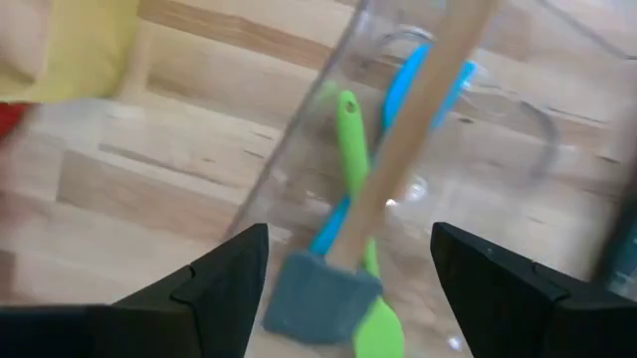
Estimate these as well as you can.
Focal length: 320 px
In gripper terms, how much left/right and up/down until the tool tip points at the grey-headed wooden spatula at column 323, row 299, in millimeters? left: 11 mm; down: 78 mm
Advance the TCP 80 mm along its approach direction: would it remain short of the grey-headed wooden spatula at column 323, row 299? no
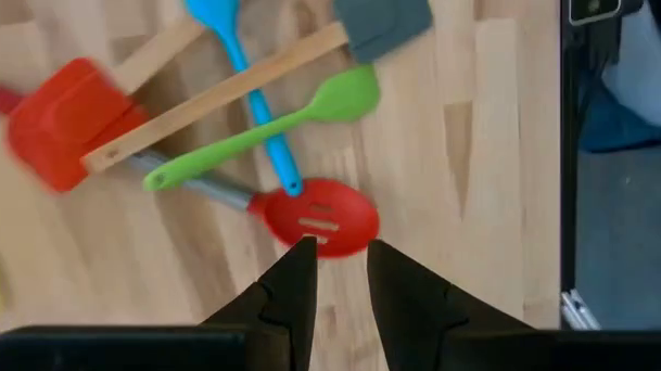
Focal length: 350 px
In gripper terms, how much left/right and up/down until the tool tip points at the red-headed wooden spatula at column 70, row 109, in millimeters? left: 177 mm; up: 32 mm
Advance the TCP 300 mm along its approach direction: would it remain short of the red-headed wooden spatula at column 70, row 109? no
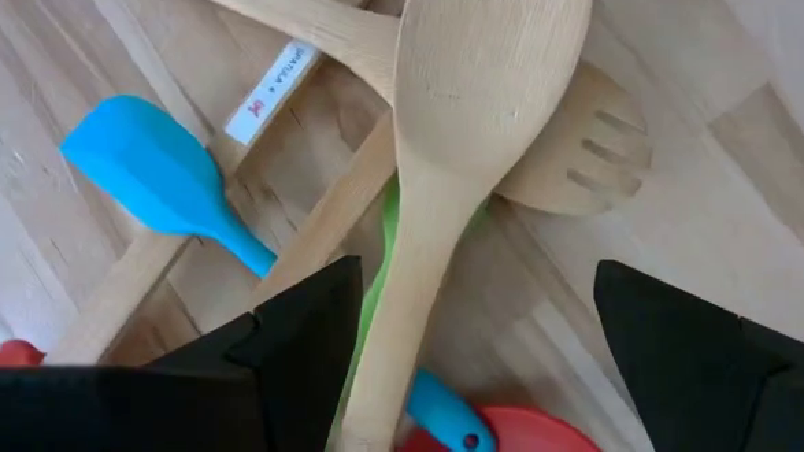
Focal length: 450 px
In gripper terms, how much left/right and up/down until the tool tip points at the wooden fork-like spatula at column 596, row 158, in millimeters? right: 44 mm; up: 19 mm
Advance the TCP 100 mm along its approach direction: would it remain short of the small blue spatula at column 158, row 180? no
